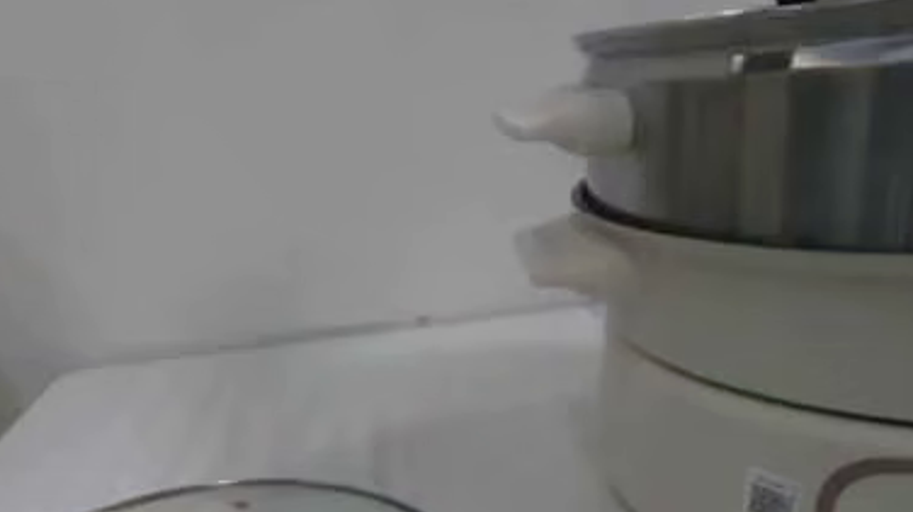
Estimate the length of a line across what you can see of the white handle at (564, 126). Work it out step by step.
Real size ≈ 2.5 cm
Edges: (564, 88), (564, 149)
Size in the image = 149 − 88 = 61 px
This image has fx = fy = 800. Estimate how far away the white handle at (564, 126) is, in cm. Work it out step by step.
Distance = focal length × real size ÷ size in the image = 800 × 2.5 ÷ 61 = 32.8 cm
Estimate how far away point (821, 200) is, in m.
0.244
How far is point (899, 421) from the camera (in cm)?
25.5
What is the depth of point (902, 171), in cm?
22.6
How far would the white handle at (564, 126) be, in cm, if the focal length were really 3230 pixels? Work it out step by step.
Distance = focal length × real size ÷ size in the image = 3230 × 2.5 ÷ 61 = 132.4 cm
